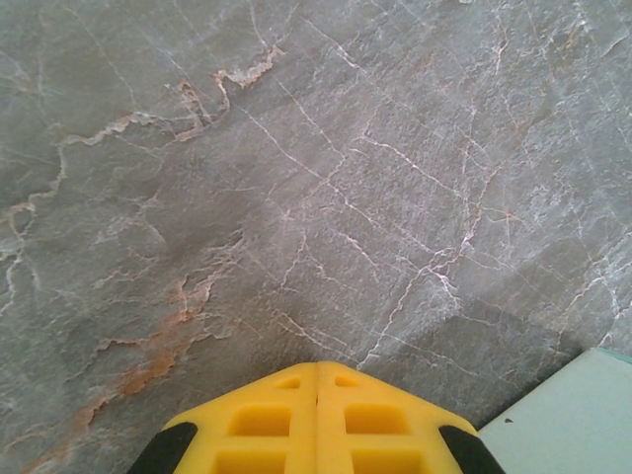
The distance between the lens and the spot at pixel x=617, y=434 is 0.084 meters.
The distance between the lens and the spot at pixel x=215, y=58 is 0.083 meters.
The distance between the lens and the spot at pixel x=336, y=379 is 0.082 meters.
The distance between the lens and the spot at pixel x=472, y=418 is 0.110 meters.
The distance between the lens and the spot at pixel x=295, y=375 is 0.083 meters.
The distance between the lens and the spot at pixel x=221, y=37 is 0.083 meters.
